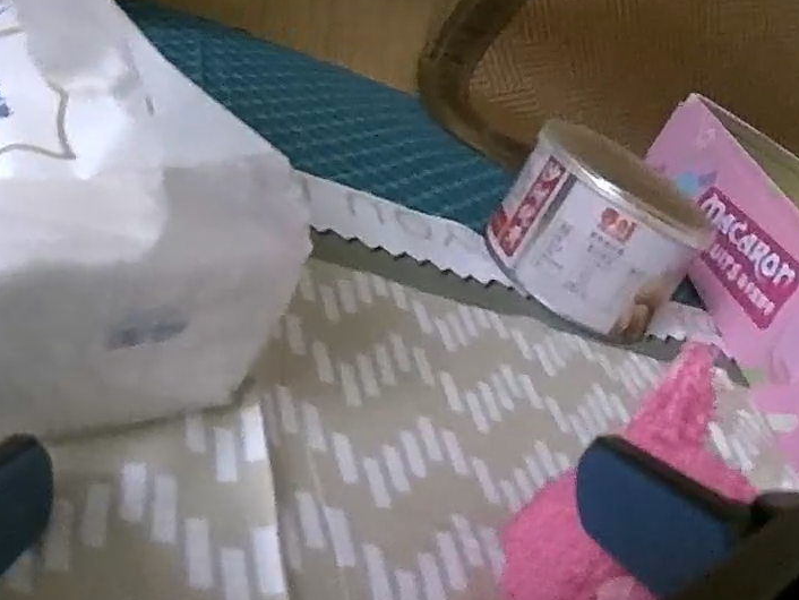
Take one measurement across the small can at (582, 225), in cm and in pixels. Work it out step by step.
Real size ≈ 7.7 cm
Edge pixels: (514, 180), (675, 287)
Size in the image = sqrt((675 - 514)^2 + (287 - 180)^2) = 193 px
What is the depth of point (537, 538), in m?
0.17
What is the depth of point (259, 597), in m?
0.15
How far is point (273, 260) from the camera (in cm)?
16.5
